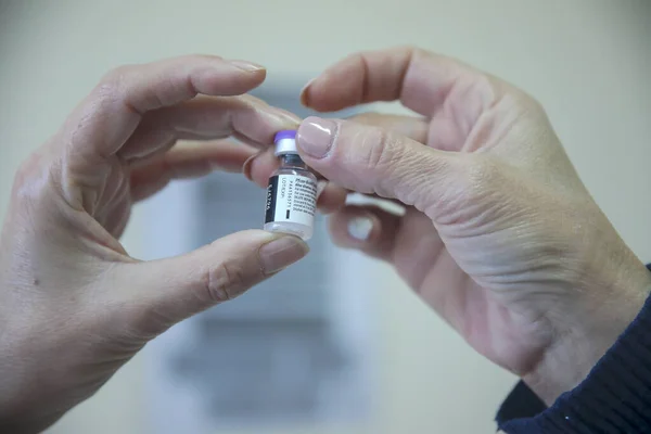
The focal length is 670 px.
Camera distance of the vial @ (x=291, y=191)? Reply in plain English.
The vial @ (x=291, y=191) has a depth from the camera of 22.1cm.

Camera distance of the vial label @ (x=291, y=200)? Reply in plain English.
The vial label @ (x=291, y=200) has a depth from the camera of 22.1cm.

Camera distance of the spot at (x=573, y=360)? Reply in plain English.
The spot at (x=573, y=360) has a depth from the camera of 23.9cm.

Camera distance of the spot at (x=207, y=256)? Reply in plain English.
The spot at (x=207, y=256) has a depth from the camera of 22.0cm.

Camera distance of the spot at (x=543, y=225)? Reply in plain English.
The spot at (x=543, y=225) has a depth from the camera of 21.6cm.

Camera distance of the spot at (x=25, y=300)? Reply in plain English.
The spot at (x=25, y=300) has a depth from the camera of 23.3cm.

